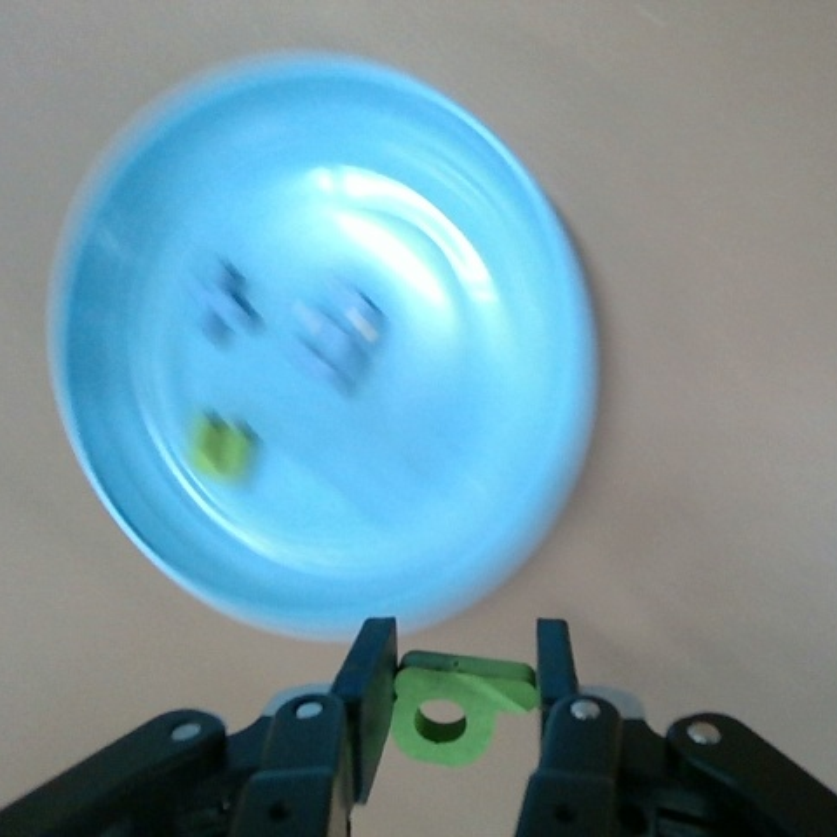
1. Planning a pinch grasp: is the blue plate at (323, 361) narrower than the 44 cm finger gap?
yes
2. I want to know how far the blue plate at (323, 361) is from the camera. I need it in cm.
approximately 25.5 cm
